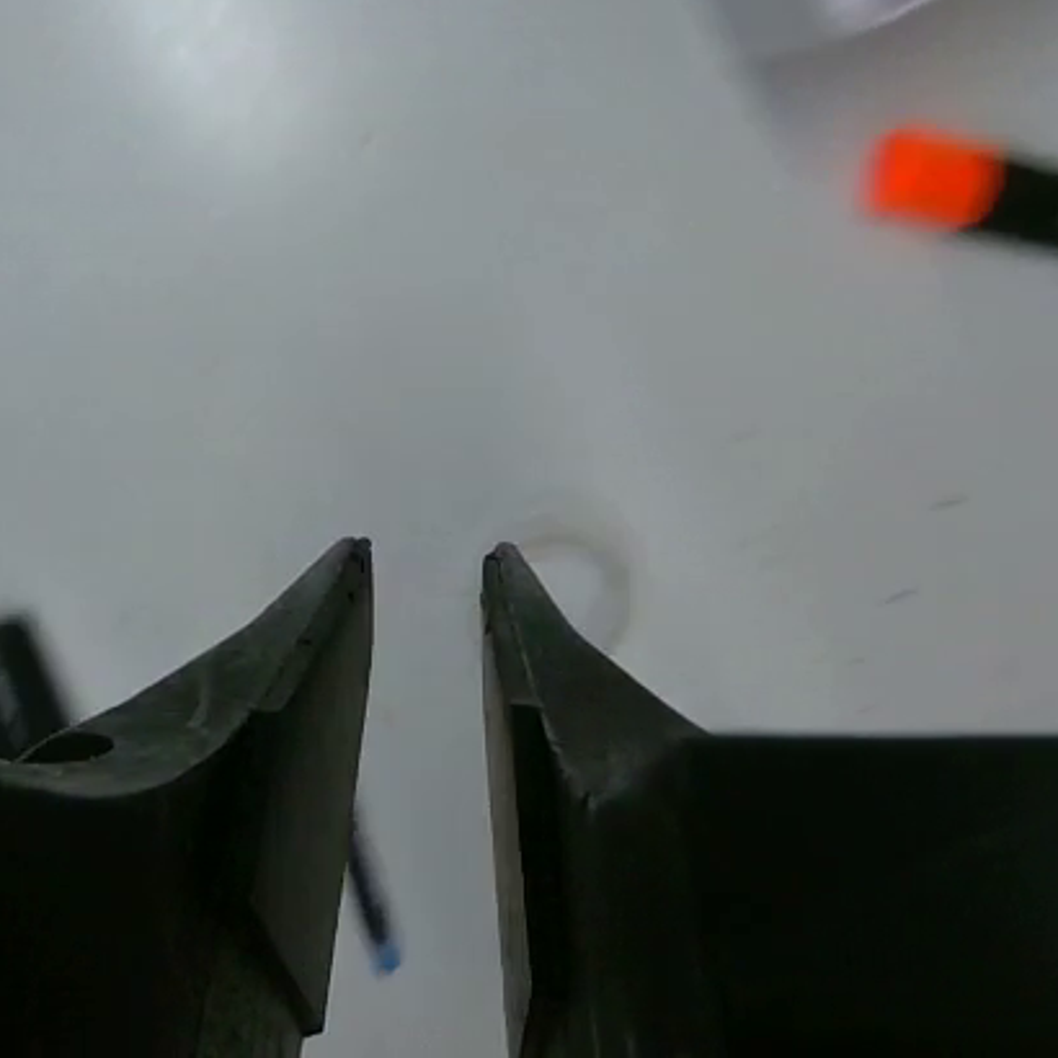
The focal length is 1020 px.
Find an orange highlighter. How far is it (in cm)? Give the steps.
Pixel: (932, 179)
Opposite edges: (1008, 239), (1027, 161)
Size in pixels = √((1027 - 1008)² + (239 - 161)²) = 80 px
True size ≈ 2.5 cm
Distance = focal length · true size / size in pixels = 1020 · 2.5 / 80 = 31.9 cm
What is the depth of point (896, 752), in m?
0.04
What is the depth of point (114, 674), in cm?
32.9
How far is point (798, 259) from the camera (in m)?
0.33
